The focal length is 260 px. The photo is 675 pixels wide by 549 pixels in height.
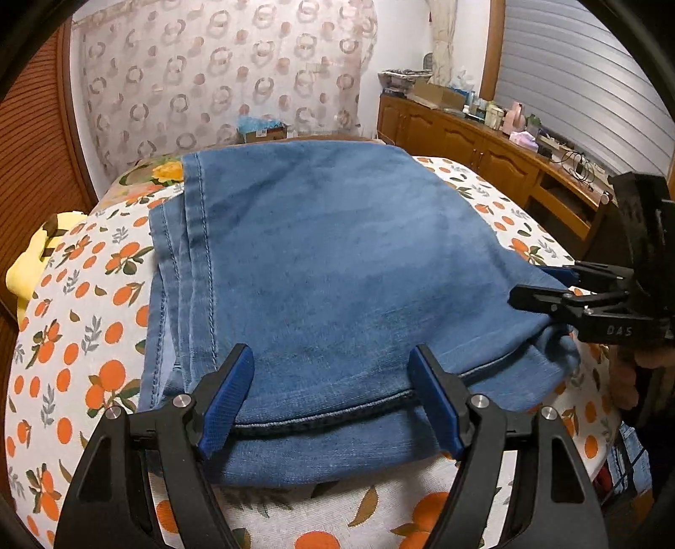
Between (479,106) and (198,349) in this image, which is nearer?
(198,349)

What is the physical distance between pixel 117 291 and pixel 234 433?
0.176m

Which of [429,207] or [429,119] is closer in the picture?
[429,207]

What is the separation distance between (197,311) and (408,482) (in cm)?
14.3

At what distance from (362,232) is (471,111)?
182.9 centimetres

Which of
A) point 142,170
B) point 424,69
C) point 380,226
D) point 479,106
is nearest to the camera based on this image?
point 380,226

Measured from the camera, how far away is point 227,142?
1663mm

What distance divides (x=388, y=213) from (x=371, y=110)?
219.6 cm

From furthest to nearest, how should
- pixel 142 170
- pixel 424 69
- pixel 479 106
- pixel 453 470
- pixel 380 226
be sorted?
pixel 424 69 > pixel 479 106 > pixel 142 170 > pixel 380 226 > pixel 453 470

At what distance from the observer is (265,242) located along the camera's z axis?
15.8 cm

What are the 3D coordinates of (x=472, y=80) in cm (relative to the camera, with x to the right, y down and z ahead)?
(98.3, -141.2, 131.4)

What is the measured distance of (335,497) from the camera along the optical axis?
0.296 ft

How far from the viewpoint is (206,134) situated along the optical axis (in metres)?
1.551

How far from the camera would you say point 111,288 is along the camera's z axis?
0.166 m

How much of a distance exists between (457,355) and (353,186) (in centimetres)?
14.7

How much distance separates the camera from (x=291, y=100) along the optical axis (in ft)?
5.360

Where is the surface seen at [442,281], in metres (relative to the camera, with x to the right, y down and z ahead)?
(0.060, 0.004, 0.141)

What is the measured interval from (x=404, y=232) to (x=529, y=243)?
21.3 centimetres

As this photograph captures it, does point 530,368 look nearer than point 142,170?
Yes

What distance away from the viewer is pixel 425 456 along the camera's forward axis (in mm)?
92

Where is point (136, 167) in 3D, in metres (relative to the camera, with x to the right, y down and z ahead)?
(-1.018, -0.562, 0.953)

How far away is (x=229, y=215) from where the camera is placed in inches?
6.48

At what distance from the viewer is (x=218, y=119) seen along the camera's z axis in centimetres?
151.9
